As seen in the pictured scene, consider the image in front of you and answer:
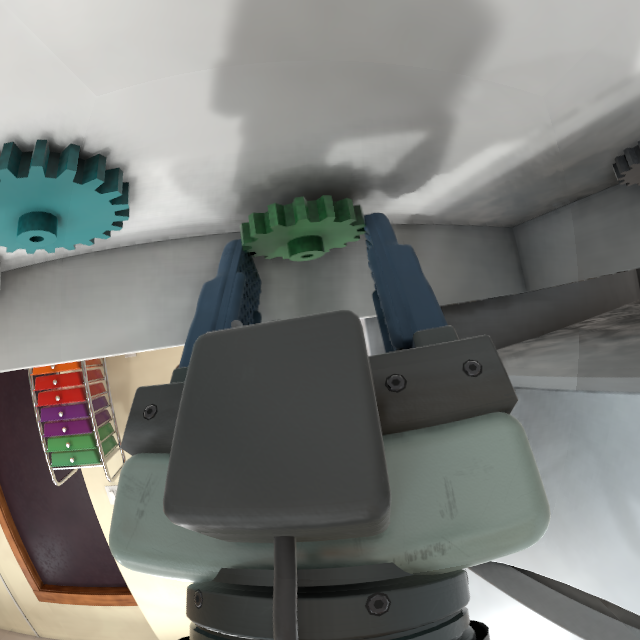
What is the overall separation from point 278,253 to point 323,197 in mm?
46

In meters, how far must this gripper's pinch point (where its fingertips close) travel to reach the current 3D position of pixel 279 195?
0.030

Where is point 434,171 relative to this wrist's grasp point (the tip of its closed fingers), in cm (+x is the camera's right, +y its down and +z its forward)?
(5.6, -3.3, -2.3)

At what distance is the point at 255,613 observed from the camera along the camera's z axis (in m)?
0.036

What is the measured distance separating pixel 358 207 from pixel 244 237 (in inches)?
1.94

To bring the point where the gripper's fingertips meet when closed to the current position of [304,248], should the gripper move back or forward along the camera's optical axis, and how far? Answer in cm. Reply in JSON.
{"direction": "back", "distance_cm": 1.9}

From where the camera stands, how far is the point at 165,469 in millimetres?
62

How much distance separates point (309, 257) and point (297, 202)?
0.034 metres

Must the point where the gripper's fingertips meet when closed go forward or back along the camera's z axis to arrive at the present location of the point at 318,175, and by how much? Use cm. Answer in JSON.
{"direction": "back", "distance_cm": 3.0}

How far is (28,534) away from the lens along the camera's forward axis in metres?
1.385

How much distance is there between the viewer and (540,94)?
0.236 ft

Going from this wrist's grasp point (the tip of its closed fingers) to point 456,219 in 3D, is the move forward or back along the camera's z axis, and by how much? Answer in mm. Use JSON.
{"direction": "forward", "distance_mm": 53}

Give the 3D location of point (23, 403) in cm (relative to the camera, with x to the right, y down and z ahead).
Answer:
(-200.1, 56.4, 154.4)

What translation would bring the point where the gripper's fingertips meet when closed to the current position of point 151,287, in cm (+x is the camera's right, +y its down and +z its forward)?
(-8.2, 1.7, 0.1)

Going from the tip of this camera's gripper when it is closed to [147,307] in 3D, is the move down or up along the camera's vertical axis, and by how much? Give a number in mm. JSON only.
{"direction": "down", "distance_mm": 27}

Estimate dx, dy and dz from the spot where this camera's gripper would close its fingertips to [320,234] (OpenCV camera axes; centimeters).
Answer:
(0.5, -0.3, -1.7)

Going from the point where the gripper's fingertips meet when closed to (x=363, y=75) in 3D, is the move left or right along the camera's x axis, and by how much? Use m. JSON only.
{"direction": "right", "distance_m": 0.016}

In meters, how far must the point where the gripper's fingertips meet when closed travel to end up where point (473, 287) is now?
0.132

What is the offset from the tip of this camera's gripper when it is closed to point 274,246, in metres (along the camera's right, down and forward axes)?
(-0.015, 0.001, -0.011)

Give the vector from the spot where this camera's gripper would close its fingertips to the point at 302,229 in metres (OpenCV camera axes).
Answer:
(-0.002, -0.002, -0.027)
